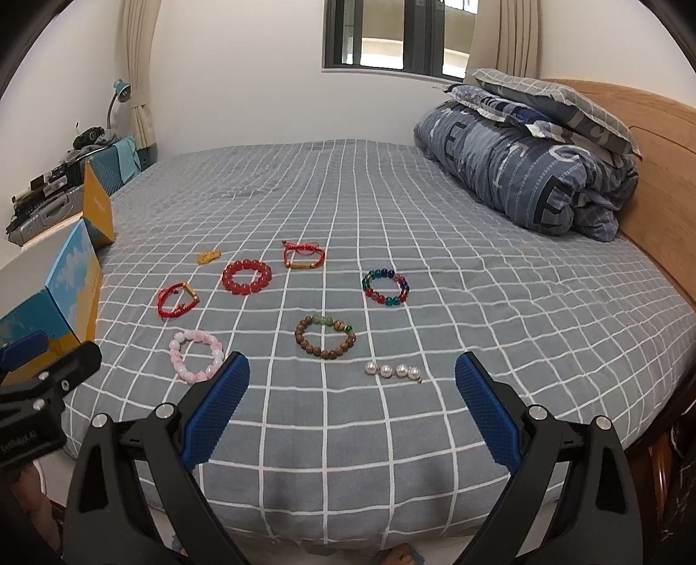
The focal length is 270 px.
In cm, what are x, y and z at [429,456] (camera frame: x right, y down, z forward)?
(5.6, 13.0, 16.6)

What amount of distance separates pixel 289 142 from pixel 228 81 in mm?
485

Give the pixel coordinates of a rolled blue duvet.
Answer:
[522, 174]

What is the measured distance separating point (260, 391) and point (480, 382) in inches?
7.31

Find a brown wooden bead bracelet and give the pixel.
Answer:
[324,335]

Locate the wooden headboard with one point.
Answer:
[653,174]

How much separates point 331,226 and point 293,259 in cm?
13.9

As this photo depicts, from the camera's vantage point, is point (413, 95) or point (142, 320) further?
point (413, 95)

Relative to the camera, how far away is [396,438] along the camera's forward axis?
180 millimetres

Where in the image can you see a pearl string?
(394, 370)

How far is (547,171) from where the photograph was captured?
0.439 metres

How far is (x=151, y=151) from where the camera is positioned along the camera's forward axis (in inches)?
41.55

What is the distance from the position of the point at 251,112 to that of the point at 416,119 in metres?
0.807

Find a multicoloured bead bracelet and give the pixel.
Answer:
[386,287]

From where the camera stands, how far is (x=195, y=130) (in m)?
1.045

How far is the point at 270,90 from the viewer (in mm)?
986

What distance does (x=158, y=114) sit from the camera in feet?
3.081

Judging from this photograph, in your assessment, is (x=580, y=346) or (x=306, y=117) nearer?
(x=580, y=346)

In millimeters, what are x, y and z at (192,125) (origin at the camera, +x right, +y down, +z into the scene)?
(-846, -824, 1027)

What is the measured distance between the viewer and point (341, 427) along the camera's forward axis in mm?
188

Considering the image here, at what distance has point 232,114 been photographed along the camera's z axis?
1032 millimetres

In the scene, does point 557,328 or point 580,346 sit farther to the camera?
point 557,328
